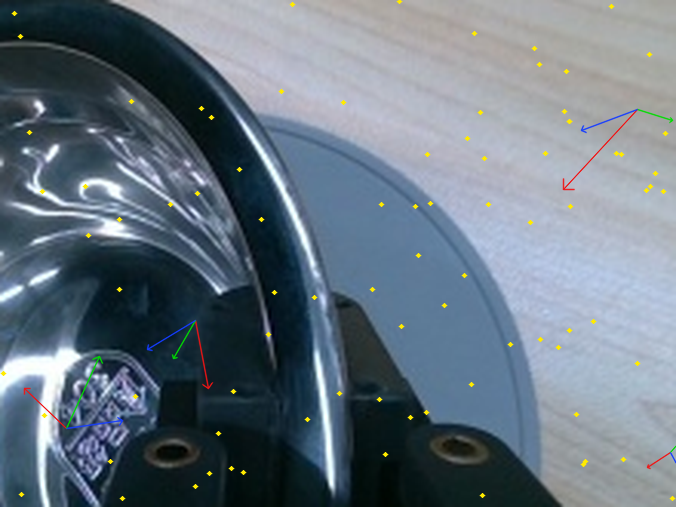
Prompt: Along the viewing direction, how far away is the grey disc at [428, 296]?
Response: approx. 15.7cm

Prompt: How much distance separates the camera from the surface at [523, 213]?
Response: approx. 16.7cm

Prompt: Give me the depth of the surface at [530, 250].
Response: approx. 16.4cm

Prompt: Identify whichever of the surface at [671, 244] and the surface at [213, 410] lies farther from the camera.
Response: the surface at [671, 244]

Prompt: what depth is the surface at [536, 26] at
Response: approx. 18.2cm

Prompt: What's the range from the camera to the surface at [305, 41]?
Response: approx. 18.3cm

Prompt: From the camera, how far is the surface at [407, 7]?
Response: approx. 18.5cm

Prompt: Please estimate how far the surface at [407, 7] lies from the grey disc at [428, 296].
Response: approx. 7.9cm

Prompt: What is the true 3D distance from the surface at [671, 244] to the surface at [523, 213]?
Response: approx. 3.2cm

